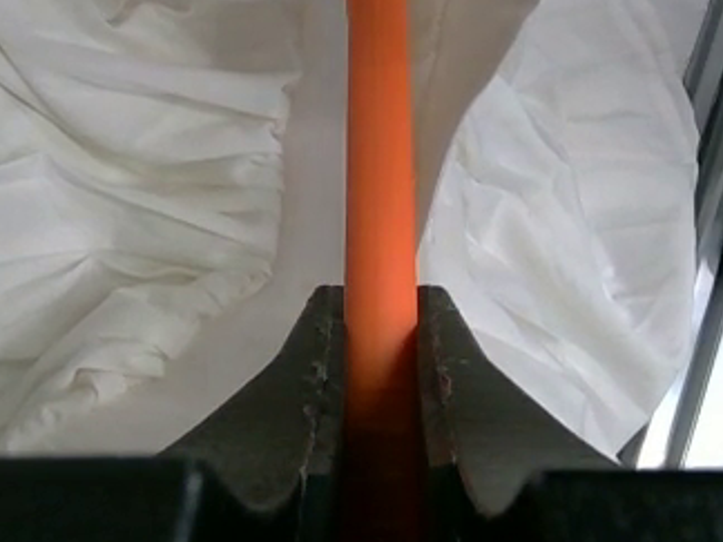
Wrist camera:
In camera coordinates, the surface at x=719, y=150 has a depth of 15 inches.
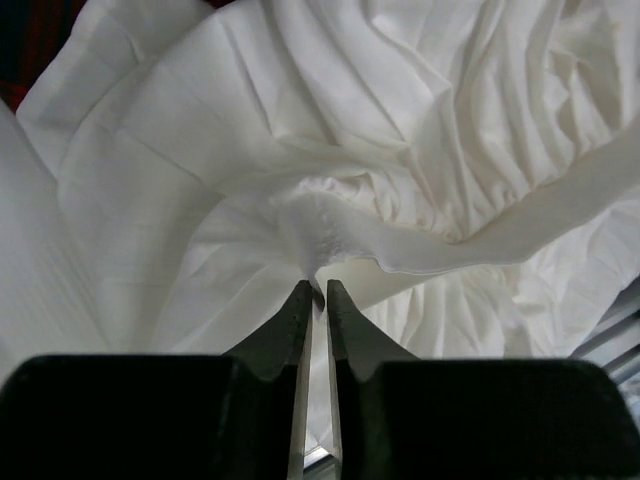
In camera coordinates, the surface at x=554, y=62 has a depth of 7 inches.
